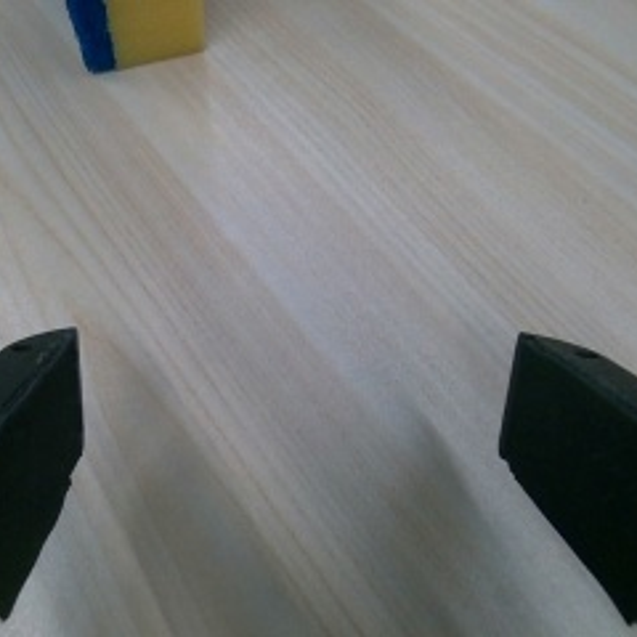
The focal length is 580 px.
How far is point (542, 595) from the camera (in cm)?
10.7
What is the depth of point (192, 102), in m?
0.16
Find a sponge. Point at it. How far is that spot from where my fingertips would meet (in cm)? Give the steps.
Where the fingertips would meet: at (280, 351), depth ≈ 11.2 cm
Sponge: at (131, 33), depth ≈ 15.2 cm
Forward = object depth - fingertip depth = 15.2 - 11.2 = 4.0 cm
Right of the fingertips ≈ -3.6 cm
Down from the fingertips ≈ -8.2 cm
Total distance = √(forward² + right² + down²) = √(4.0² + (-3.6)² + (-8.2)²) = 9.8 cm
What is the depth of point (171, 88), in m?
0.16
